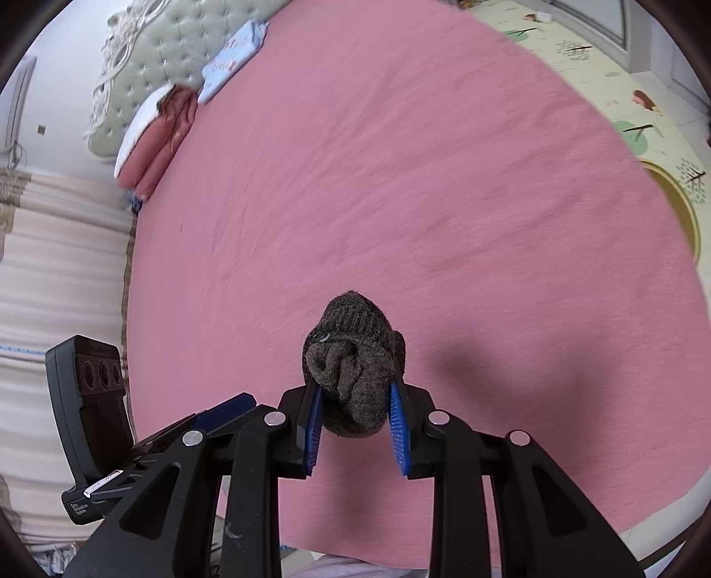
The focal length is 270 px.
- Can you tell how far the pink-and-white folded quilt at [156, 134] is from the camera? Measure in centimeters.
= 92.4
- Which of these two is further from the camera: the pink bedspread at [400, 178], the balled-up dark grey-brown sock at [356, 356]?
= pink bedspread
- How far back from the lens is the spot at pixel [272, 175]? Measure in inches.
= 19.2
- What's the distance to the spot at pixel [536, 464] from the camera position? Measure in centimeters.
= 5.1
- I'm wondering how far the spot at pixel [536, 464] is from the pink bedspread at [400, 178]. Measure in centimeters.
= 34.6
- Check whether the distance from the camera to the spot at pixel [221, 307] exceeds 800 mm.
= No.
